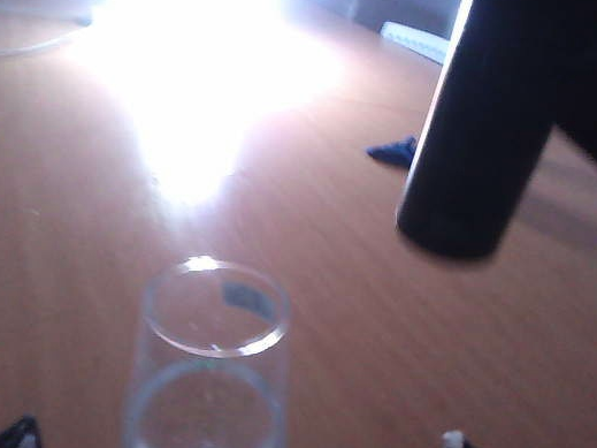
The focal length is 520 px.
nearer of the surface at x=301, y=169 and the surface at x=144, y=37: the surface at x=301, y=169
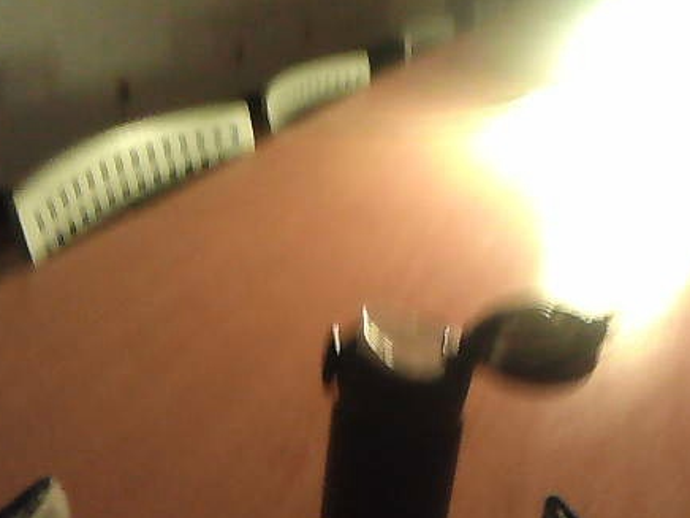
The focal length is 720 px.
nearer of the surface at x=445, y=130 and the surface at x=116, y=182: the surface at x=116, y=182
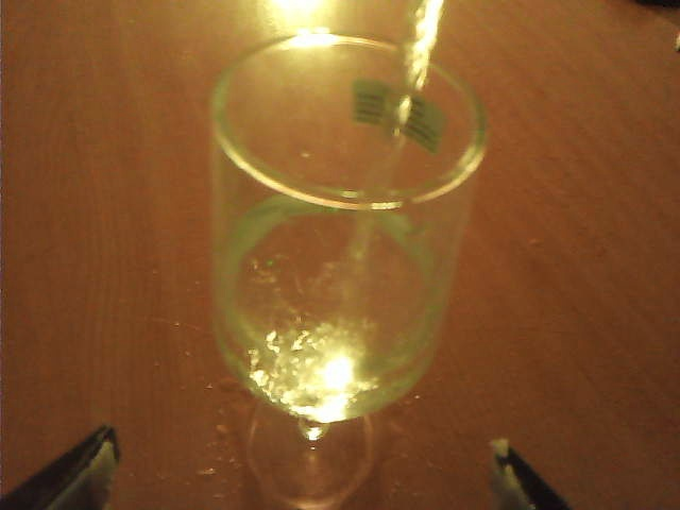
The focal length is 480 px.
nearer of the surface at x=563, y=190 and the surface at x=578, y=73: the surface at x=563, y=190
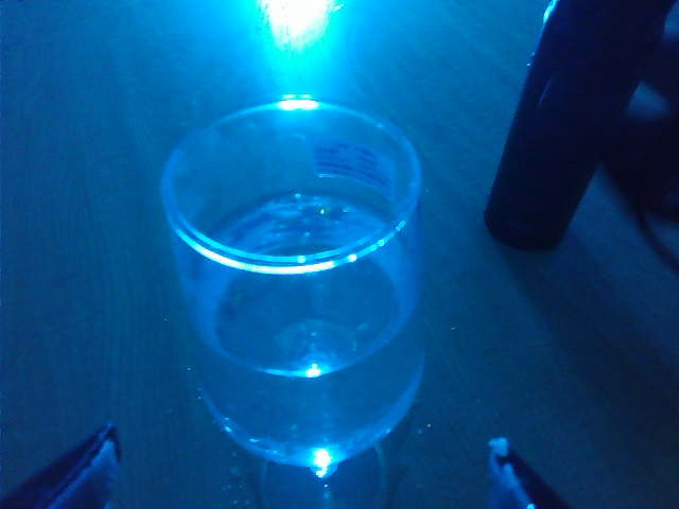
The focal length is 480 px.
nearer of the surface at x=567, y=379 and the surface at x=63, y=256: the surface at x=567, y=379
